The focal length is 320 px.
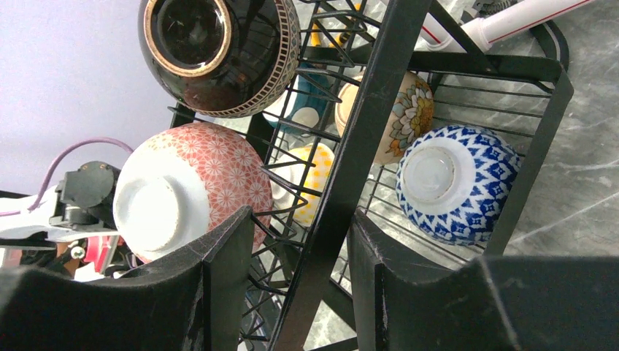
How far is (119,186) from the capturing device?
193mm

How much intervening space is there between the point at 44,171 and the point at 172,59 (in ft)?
2.51

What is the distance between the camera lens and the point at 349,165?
123 mm

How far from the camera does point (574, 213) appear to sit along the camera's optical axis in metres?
0.26

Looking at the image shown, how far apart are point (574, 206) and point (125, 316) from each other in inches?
12.68

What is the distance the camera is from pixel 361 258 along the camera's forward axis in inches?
3.84

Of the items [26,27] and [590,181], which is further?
[26,27]

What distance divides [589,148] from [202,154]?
0.30 meters

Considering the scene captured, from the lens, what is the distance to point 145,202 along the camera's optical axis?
18.1cm

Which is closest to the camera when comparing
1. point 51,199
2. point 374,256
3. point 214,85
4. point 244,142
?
point 374,256

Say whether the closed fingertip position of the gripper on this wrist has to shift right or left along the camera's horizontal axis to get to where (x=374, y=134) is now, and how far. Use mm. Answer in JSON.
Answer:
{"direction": "right", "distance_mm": 28}

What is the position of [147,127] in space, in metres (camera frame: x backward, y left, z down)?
(-0.774, 0.414, -0.114)

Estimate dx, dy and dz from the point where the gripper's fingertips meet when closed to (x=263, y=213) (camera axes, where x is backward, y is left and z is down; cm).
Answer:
(-5.6, 2.7, 0.6)

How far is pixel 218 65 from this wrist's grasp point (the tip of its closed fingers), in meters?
0.10

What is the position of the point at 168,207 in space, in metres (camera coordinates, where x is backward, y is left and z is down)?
(-0.174, 0.081, 0.018)

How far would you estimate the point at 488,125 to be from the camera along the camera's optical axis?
32.0 cm

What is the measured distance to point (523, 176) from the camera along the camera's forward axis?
0.24 metres

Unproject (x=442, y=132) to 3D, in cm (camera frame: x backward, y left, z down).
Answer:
(-28.2, -11.4, -3.7)

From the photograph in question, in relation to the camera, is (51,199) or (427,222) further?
(51,199)

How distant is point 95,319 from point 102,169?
0.39 metres

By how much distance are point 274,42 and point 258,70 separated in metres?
0.02

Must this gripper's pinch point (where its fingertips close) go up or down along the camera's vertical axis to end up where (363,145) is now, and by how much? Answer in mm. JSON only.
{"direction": "up", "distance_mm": 30}

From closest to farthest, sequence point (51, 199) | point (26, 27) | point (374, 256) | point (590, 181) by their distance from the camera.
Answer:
1. point (374, 256)
2. point (590, 181)
3. point (51, 199)
4. point (26, 27)

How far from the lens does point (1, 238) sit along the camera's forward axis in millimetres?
508

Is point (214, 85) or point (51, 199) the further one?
point (51, 199)

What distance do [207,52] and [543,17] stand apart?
0.946ft

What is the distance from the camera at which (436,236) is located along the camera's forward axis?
285 mm
